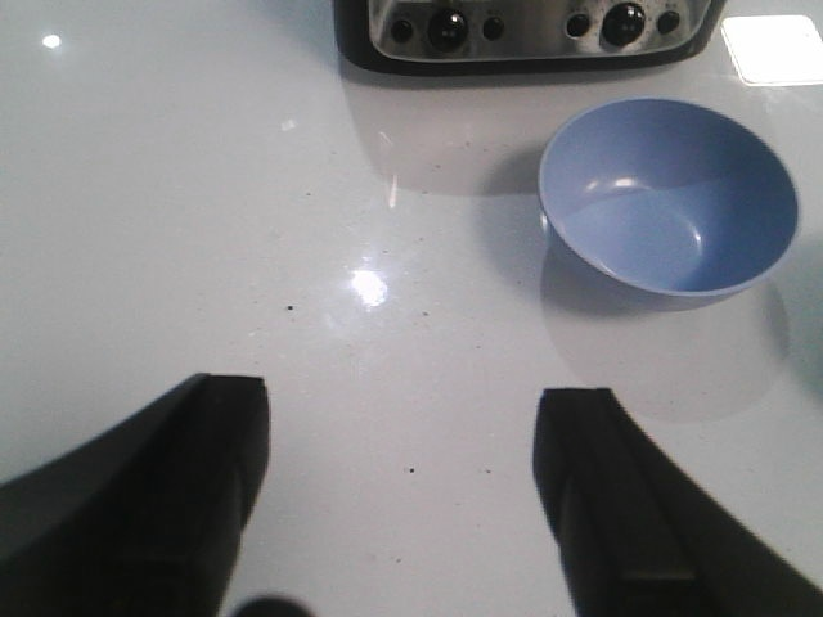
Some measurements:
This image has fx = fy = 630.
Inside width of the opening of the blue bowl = 5.0 inches
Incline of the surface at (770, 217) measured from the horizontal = 64 deg
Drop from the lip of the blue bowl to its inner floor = 2.1 inches
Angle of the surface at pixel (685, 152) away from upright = 26 deg
